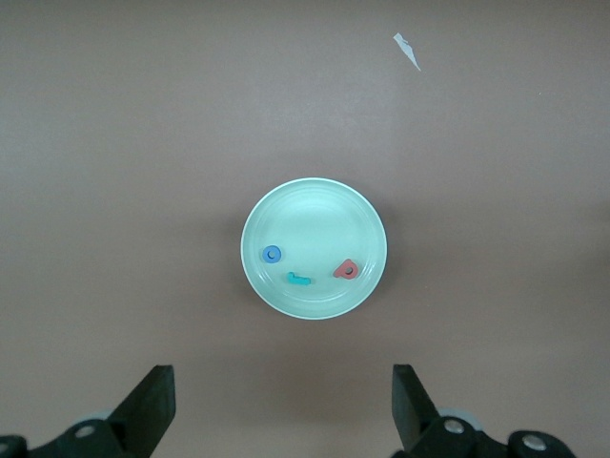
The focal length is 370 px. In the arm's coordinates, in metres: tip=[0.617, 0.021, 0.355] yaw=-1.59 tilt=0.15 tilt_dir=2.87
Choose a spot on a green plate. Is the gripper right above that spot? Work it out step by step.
Green plate: at (315, 196)
Spot straight below the gripper: (309, 219)
Offset right in the picture ≈ 0.008 m
Offset up in the picture ≈ 0.033 m
Picture right, in the arm's axes = (cos(yaw), sin(yaw)) = (cos(-1.59), sin(-1.59)) = (-0.019, -1.000)
Picture up, in the arm's axes = (-sin(yaw), cos(yaw)) = (1.000, -0.019)
Move = offset right · picture right + offset up · picture up = 0.008 · (-0.019, -1.000) + 0.033 · (1.000, -0.019) = (0.033, -0.009) m
Goal = tip + move = (0.617, 0.021) + (0.033, -0.009) = (0.650, 0.012) m
Distance to move = √(0.033² + (-0.009)²) = 0.034 m
Lined up (within 0.02 m)? 0.034 ≥ 0.02, so no
